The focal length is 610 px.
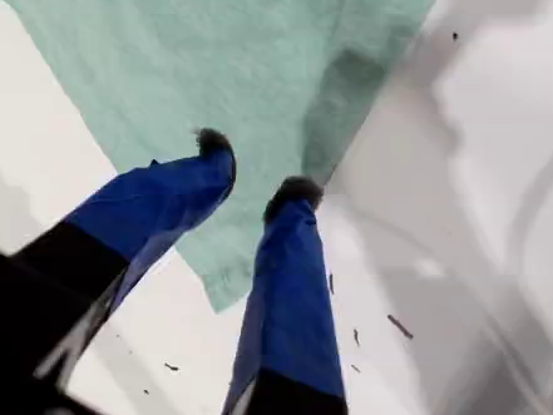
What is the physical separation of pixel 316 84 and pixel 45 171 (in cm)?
20.5

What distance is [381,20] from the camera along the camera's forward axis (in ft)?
0.91

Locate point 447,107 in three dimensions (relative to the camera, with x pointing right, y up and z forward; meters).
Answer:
(0.075, 0.044, 0.276)

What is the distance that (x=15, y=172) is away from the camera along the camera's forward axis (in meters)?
0.42

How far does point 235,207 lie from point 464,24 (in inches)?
5.80

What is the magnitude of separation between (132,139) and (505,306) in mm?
225

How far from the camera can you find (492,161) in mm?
271

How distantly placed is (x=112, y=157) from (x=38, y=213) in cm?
8.2

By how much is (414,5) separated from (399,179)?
0.251ft

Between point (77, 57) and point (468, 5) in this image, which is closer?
point (468, 5)

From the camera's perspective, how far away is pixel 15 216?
1.407 feet

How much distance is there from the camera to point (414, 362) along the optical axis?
0.30m

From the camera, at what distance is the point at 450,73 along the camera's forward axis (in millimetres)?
272

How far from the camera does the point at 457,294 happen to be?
287 millimetres

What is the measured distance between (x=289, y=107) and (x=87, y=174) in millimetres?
151

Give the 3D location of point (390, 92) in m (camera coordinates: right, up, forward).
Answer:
(0.052, 0.053, 0.285)

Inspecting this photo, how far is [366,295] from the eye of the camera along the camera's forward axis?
0.31 metres

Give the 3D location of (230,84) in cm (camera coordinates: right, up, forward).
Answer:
(-2.4, 6.4, 32.4)

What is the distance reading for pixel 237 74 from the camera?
0.32 metres
